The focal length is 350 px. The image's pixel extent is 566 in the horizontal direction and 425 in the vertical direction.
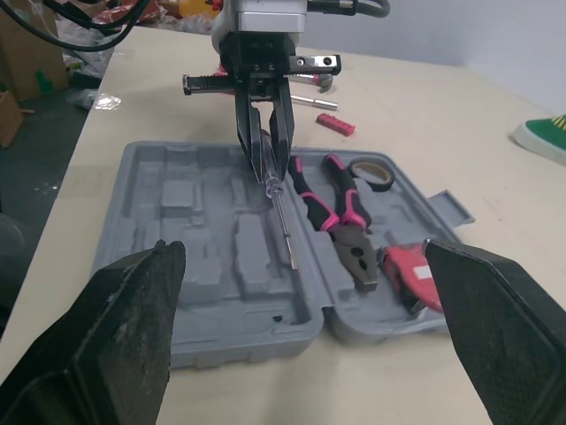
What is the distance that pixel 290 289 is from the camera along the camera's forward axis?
0.209 m

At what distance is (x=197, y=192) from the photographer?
26.9 centimetres

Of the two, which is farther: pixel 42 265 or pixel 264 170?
pixel 264 170

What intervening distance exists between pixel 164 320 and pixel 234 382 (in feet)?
0.363

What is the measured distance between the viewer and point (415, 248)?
0.246 metres

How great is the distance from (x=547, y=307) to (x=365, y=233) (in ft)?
0.661

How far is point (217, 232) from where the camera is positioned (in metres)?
0.241

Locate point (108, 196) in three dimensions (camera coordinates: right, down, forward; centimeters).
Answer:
(-13.5, -1.4, 26.6)

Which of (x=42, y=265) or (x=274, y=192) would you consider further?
(x=274, y=192)

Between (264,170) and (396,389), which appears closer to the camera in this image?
(396,389)

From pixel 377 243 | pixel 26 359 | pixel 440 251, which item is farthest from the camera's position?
pixel 377 243

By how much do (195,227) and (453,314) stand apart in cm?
18.8

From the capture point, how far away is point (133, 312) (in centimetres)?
6.4

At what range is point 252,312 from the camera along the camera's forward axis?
0.196 m

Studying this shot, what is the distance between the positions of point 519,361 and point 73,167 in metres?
0.319

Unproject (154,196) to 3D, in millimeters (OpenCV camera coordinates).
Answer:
(-98, -14, 262)

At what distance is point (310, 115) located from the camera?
465 millimetres

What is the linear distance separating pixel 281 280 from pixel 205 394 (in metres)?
0.075

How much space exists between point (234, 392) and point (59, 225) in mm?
164

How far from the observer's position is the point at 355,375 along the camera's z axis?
0.186 meters

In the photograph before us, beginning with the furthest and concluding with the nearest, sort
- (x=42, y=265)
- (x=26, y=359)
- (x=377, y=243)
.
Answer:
(x=377, y=243)
(x=42, y=265)
(x=26, y=359)

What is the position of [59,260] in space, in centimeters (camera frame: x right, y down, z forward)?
(-13.9, 2.8, 21.4)

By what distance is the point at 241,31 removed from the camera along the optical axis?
0.675 ft
